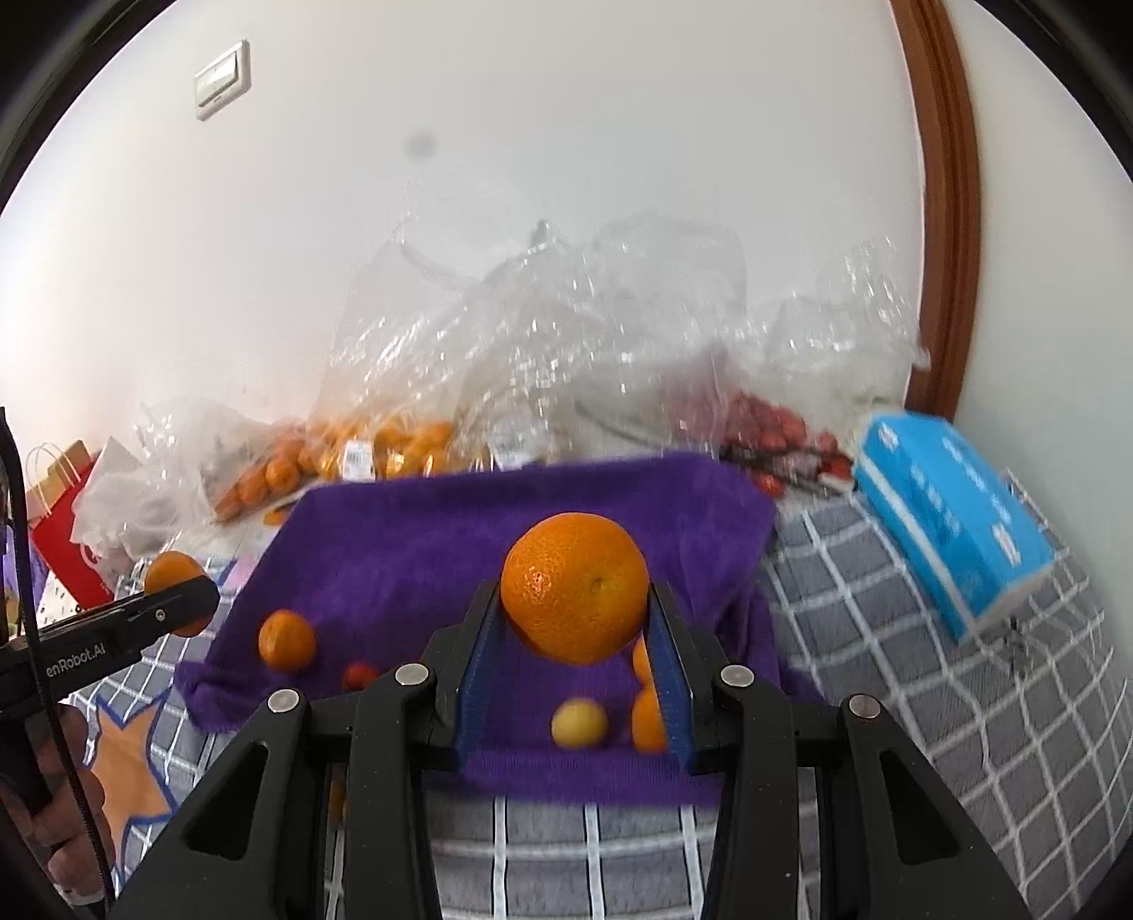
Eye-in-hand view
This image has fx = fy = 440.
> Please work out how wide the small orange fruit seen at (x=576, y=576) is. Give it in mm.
About 37 mm.
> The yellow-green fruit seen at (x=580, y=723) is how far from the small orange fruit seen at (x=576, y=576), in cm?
About 11.0 cm.
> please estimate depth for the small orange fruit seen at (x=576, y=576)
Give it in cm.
About 10.2 cm.
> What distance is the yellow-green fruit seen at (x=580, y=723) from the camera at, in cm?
About 17.3 cm.
